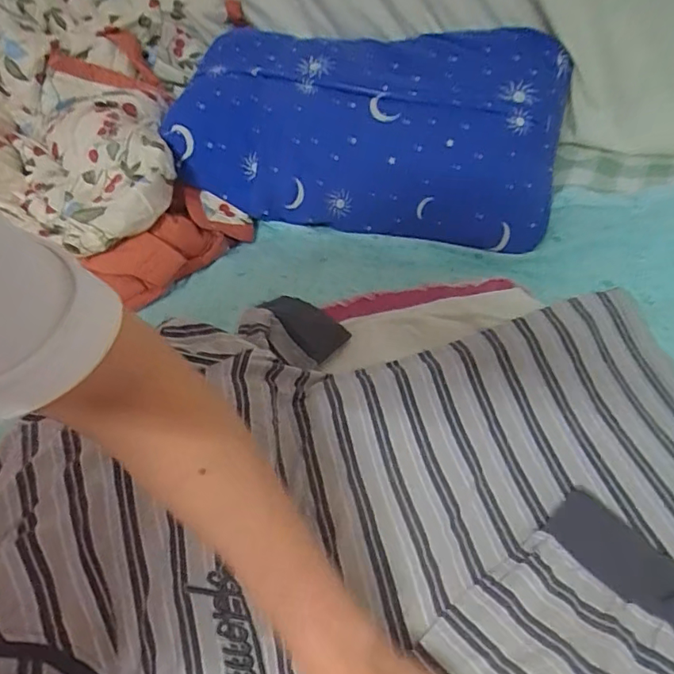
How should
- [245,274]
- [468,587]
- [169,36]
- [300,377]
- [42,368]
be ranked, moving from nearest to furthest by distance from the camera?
[42,368] → [468,587] → [300,377] → [245,274] → [169,36]

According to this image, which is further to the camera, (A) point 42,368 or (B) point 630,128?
(B) point 630,128

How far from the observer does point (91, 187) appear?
728mm

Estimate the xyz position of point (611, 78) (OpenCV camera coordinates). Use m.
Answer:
(0.401, -0.376, 0.778)

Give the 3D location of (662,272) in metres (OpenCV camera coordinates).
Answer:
(0.425, -0.084, 0.697)

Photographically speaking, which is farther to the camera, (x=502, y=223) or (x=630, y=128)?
(x=630, y=128)

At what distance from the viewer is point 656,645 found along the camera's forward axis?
0.35m

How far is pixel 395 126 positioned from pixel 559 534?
595 millimetres

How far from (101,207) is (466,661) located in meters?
0.64

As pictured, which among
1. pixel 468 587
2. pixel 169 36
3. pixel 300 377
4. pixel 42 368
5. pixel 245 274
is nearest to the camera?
pixel 42 368

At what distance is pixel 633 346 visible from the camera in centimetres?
54.4

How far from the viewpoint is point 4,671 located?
1.219 feet

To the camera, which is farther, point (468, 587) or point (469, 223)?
point (469, 223)

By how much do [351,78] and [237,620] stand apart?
0.75 meters

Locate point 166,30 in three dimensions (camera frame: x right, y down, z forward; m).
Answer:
(-0.323, -0.579, 1.008)

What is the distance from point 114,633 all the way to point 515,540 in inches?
12.28

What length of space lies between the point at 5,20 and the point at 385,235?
69.9cm

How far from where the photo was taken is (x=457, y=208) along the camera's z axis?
0.74 metres

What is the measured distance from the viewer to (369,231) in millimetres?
787

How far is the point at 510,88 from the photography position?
743mm

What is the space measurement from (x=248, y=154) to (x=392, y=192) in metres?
0.23

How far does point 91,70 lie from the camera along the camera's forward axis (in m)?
0.91

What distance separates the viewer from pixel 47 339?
0.24 m
